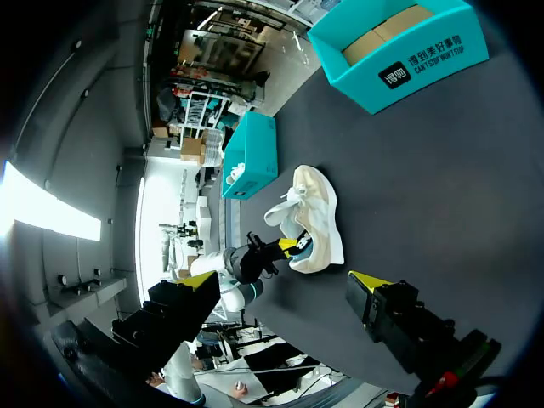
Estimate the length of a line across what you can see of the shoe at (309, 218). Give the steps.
Physical size ≈ 16.4 cm
Edge pixels: (266, 224), (334, 215)
Size in pixels = √((334 − 266)² + (224 − 215)²) = 69 px
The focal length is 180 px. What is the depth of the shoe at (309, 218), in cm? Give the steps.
Depth = focal length × physical size ÷ size in pixels = 180 × 16.4 ÷ 69 = 42.8 cm
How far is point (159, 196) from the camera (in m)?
3.997
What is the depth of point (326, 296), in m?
0.429
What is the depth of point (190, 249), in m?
3.939
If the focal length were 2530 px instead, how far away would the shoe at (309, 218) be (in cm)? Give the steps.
Depth = focal length × physical size ÷ size in pixels = 2530 × 16.4 ÷ 69 = 601.3 cm
